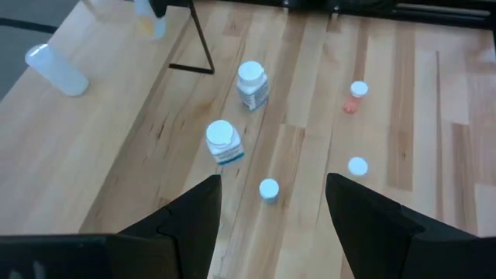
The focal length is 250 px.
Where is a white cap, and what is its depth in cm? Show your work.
Location: (357, 163)
Edge pixels: (348, 166), (367, 166)
Size in the image = 367 - 348 = 19 px
Real size ≈ 2.6 cm
Depth = focal length · real size / size in the image = 250 · 2.6 / 19 = 34.2 cm
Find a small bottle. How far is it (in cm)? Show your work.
Location: (225, 144)
Edge pixels: (209, 148), (238, 134)
Size in the image = √((238 - 209)² + (148 - 134)²) = 32 px
Real size ≈ 4.7 cm
Depth = focal length · real size / size in the image = 250 · 4.7 / 32 = 36.7 cm
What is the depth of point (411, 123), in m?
0.433
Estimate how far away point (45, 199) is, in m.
0.269
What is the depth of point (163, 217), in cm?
6.7
